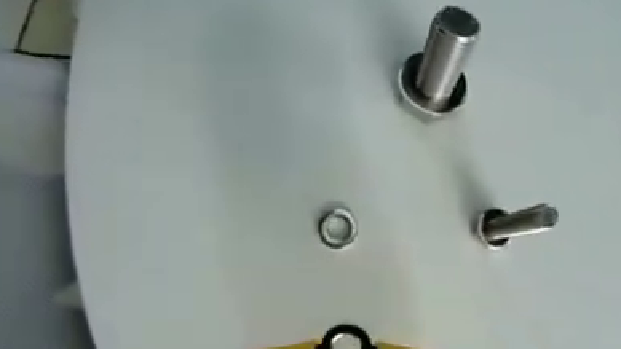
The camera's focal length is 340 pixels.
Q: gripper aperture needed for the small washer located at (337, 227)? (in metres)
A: 0.019m wide.
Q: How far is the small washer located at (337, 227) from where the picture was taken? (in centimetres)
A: The camera is 16.1cm from the small washer located at (337, 227).
